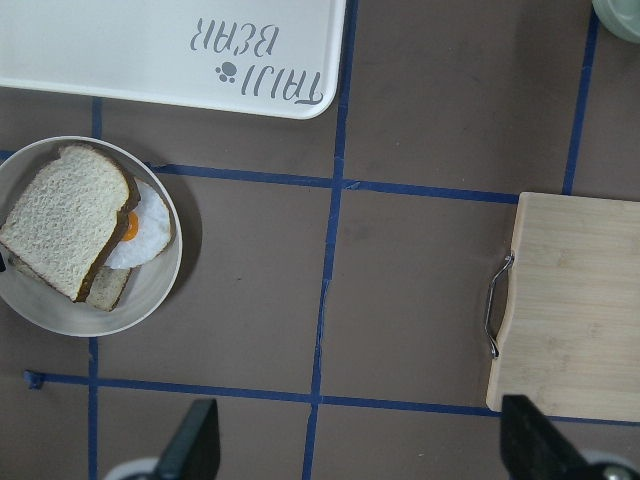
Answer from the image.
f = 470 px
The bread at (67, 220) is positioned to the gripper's left.
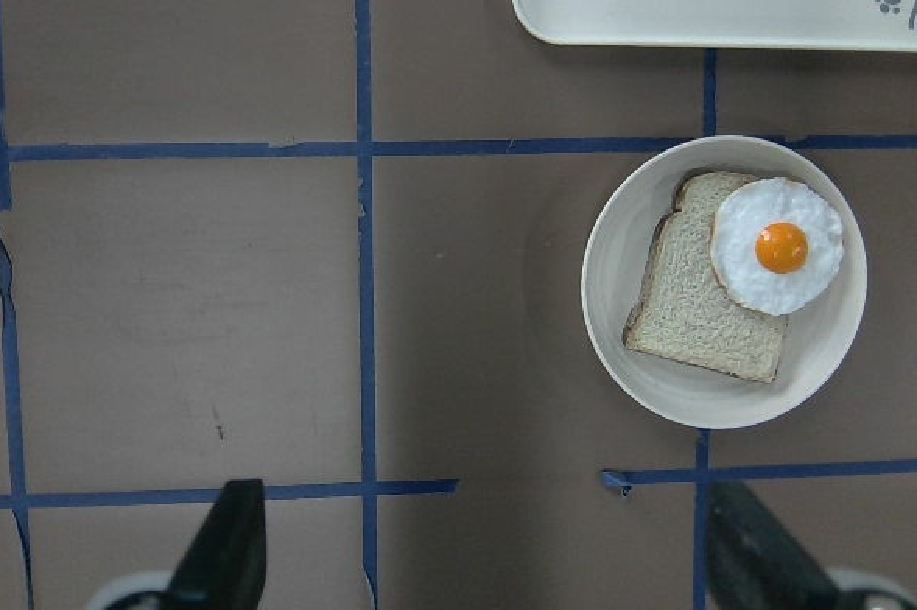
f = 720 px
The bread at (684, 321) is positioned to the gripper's right.
